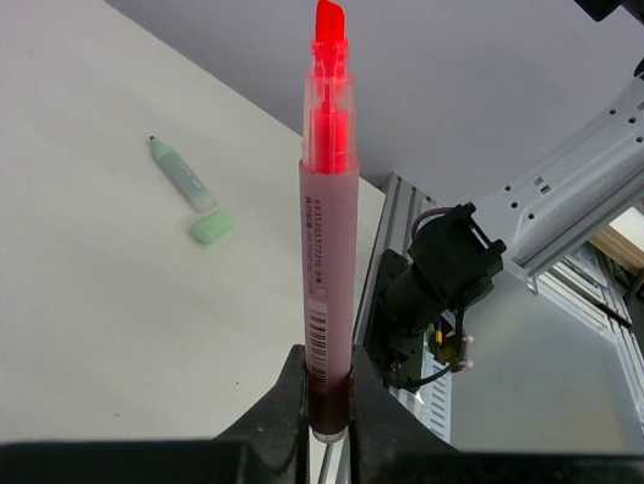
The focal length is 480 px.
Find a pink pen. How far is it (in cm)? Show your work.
Position in the image: (329, 162)
Opposite edges: (301, 221), (356, 221)
Size in pixels = 356 − 301 = 55 px
Physical size ≈ 1.0 cm
Distance = focal length × physical size / size in pixels = 480 × 1.0 / 55 = 8.7 cm
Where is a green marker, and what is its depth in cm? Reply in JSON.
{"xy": [165, 156], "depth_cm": 49.6}
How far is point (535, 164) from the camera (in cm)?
43.8
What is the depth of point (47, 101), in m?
0.464
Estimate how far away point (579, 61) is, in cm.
63.1
